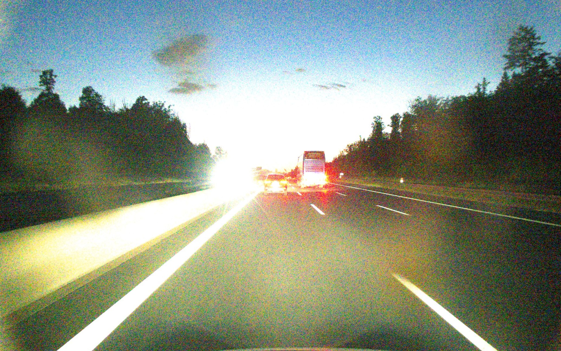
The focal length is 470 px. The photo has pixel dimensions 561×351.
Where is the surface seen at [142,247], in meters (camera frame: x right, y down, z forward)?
(-2.97, 1.47, 9.82)

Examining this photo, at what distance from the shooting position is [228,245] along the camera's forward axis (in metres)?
10.0

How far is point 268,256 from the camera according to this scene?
8.89 metres

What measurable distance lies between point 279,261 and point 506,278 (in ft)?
12.1

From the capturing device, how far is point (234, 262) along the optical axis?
816 cm

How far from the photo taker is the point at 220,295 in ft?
19.5

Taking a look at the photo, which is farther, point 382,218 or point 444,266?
point 382,218

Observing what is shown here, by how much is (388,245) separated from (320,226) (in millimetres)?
3856

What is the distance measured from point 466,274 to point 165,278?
463cm

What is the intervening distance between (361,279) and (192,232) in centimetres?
648

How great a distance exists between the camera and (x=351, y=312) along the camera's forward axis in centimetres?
535

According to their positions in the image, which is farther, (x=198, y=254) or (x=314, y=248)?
(x=314, y=248)

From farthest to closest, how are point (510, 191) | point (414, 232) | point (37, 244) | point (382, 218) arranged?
point (510, 191) → point (382, 218) → point (414, 232) → point (37, 244)

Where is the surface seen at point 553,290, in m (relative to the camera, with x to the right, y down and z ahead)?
(3.64, 1.52, 6.39)

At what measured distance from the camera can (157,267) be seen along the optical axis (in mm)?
7730

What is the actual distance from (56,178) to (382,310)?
54.1 m

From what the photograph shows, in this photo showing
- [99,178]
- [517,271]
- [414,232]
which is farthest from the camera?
[99,178]

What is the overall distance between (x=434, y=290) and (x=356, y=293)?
1.10 m

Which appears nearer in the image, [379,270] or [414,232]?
[379,270]

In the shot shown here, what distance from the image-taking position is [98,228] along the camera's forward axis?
815 cm

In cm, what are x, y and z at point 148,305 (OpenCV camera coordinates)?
(-160, 147, 550)

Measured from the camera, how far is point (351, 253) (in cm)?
926

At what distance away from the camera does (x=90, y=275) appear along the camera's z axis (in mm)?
7027
